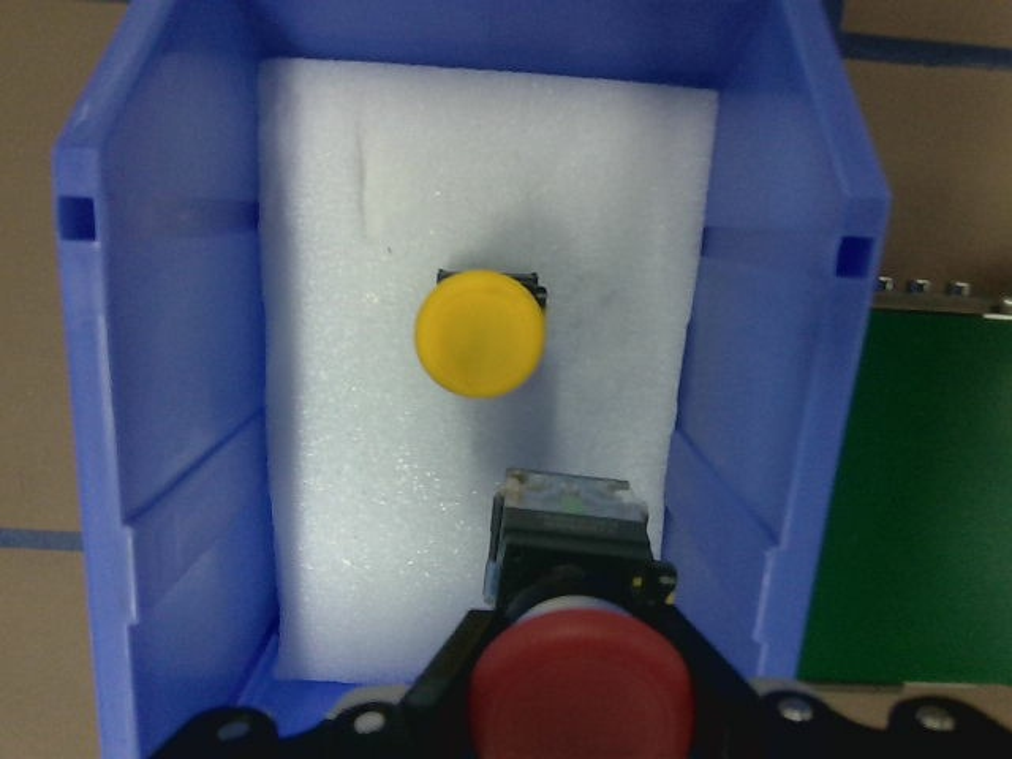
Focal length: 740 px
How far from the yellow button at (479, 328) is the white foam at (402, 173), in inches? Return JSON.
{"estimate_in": 4.2}
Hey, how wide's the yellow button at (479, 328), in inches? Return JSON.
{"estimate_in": 1.5}
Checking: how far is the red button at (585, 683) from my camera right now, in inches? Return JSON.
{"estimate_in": 4.7}
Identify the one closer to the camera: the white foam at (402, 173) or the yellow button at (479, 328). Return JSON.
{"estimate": "yellow button"}
